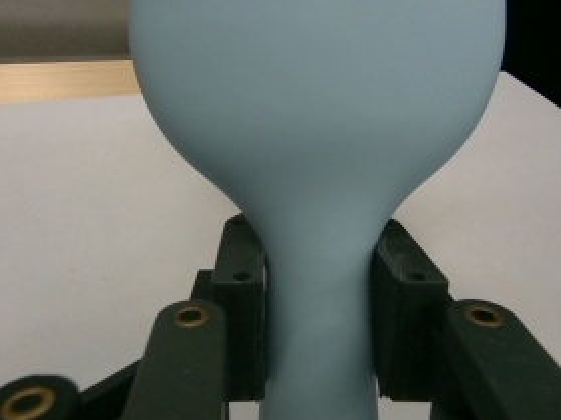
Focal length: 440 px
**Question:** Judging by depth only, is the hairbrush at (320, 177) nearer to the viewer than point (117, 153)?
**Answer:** yes

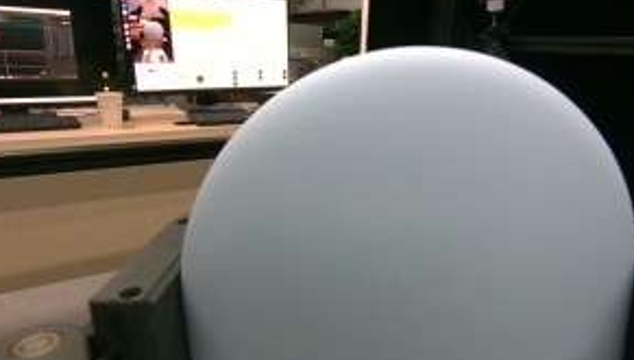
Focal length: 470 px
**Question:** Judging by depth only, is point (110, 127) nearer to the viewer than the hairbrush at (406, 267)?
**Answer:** no

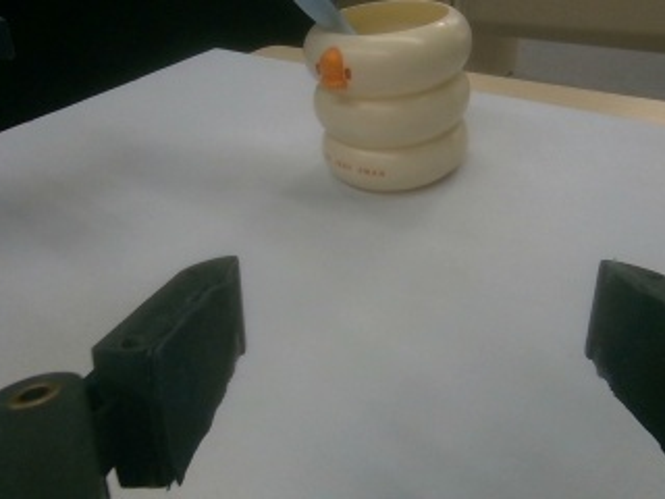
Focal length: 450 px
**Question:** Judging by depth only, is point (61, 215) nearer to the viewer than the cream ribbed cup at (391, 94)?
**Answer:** no

